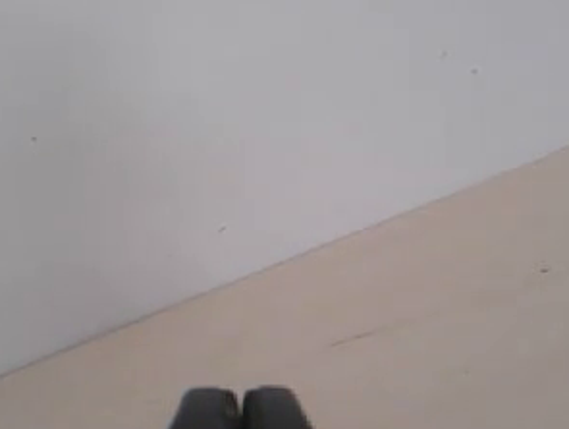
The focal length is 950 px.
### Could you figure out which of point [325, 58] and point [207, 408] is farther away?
Point [325, 58]

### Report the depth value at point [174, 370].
Approx. 0.627 m

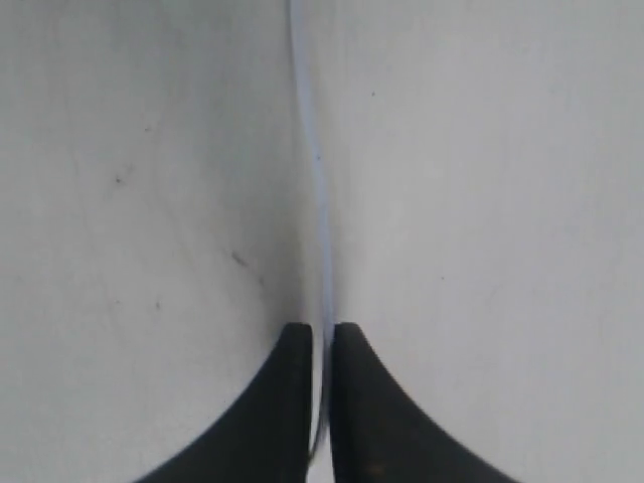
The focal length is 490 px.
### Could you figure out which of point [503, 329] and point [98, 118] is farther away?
Point [503, 329]

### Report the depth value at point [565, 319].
Approx. 0.154 m

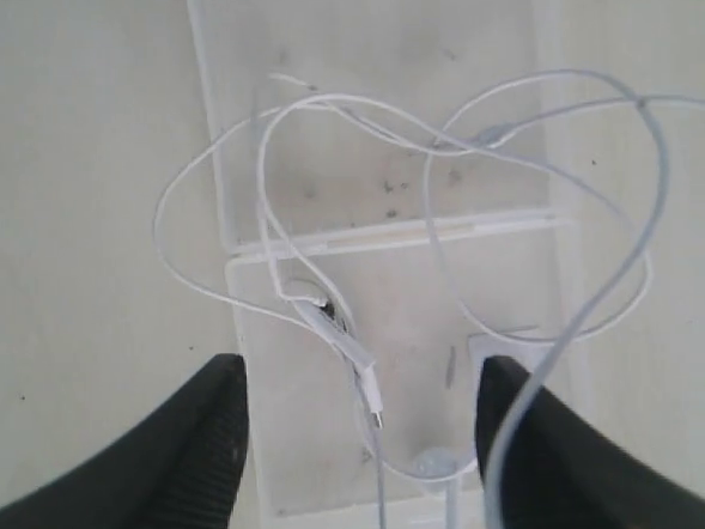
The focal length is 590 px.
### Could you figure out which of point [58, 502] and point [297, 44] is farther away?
Point [297, 44]

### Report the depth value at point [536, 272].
Approx. 0.199 m

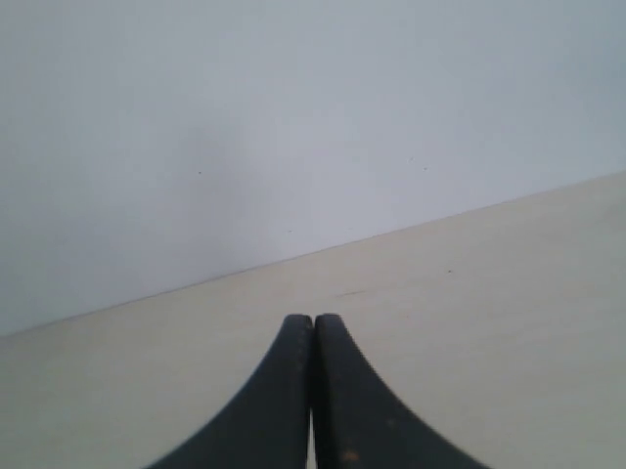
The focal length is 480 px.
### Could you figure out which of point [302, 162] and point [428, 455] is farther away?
Point [302, 162]

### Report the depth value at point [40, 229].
Approx. 0.713 m

